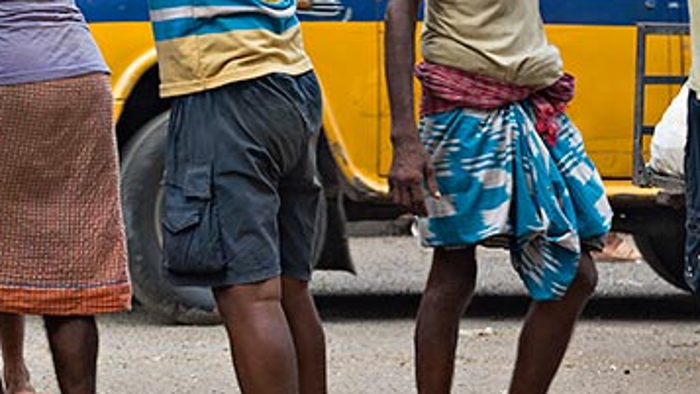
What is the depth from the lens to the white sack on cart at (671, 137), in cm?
734.4
